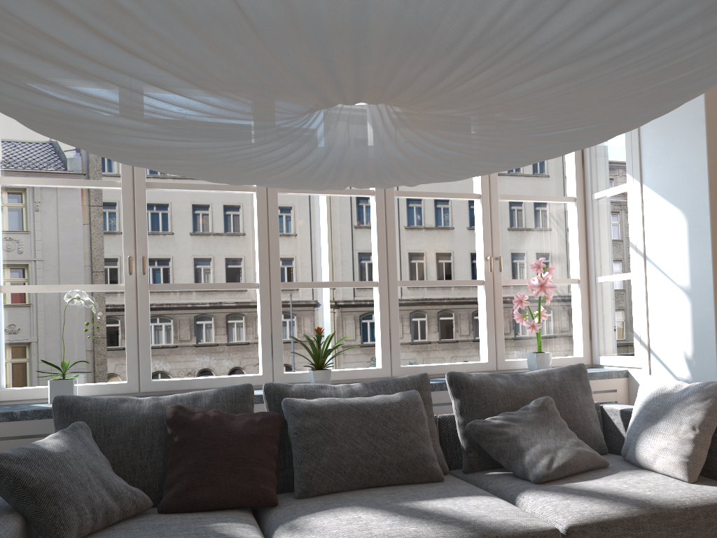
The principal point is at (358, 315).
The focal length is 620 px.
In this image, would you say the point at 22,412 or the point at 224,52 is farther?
the point at 22,412

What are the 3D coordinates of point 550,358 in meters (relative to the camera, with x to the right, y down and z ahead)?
(1.14, 0.25, 3.67)

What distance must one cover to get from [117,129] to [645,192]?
326cm

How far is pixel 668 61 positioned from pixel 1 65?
918 millimetres

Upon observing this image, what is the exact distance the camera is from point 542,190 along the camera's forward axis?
168 feet

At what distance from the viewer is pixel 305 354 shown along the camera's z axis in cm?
5665

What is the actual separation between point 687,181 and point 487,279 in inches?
46.7

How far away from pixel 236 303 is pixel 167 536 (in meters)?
56.3

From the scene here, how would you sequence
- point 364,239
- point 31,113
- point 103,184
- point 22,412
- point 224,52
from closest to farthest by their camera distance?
point 224,52, point 31,113, point 22,412, point 103,184, point 364,239

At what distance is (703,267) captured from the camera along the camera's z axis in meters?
3.17

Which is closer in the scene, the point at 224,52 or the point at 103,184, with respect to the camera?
the point at 224,52

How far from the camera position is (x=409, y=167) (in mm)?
1291

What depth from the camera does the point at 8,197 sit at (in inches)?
2145

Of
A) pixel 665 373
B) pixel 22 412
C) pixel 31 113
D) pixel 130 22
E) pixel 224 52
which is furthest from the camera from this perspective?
pixel 665 373

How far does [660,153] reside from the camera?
135 inches

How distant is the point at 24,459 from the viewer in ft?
6.87

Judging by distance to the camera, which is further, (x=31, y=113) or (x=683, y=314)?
(x=683, y=314)

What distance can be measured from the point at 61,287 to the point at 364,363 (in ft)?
167

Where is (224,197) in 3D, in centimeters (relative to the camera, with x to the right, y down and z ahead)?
(-1243, -1090, 5739)

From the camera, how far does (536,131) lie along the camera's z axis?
3.51ft

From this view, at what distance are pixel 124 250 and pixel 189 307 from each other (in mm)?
56002

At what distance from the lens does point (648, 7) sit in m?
0.72

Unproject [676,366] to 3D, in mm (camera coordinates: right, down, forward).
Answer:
(1721, 277, 3355)
